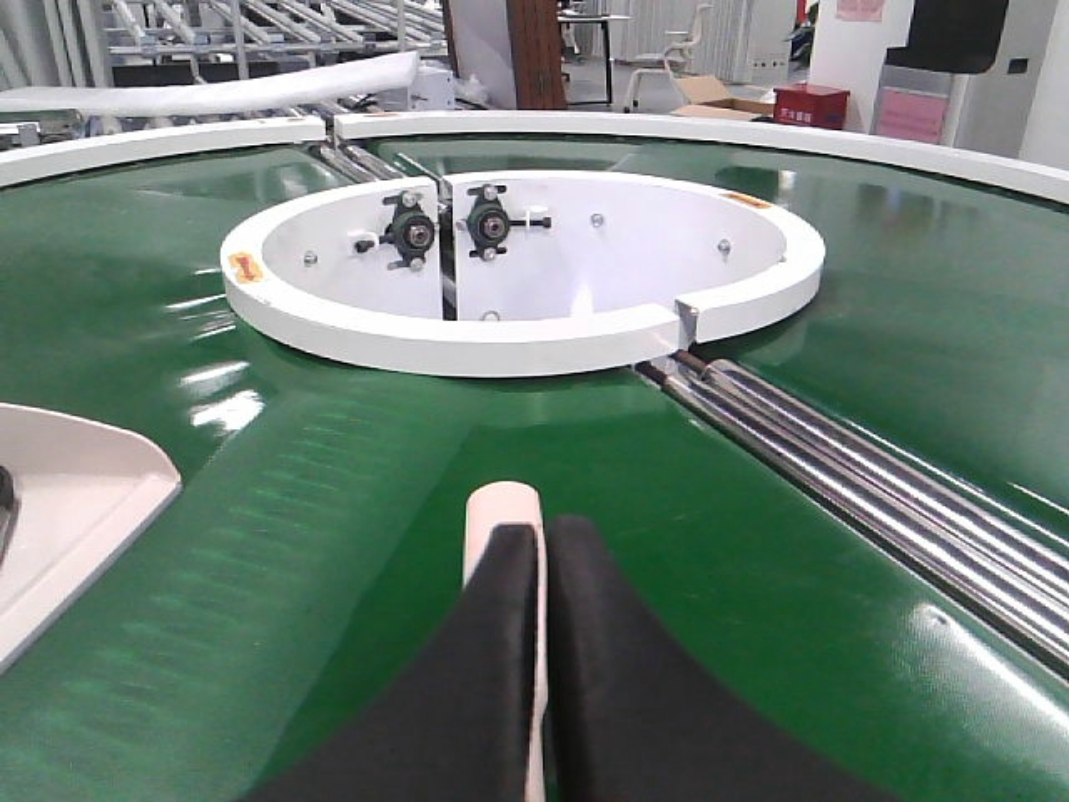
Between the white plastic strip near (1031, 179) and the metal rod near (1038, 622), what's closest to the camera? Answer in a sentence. The metal rod is closer.
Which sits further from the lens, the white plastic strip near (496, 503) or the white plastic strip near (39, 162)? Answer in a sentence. The white plastic strip near (39, 162), it's more distant.
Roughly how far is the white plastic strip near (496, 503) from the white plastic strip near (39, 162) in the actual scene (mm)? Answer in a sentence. The distance is about 1142 millimetres.
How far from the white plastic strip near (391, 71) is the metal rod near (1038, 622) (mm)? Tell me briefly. roughly 1811 millimetres
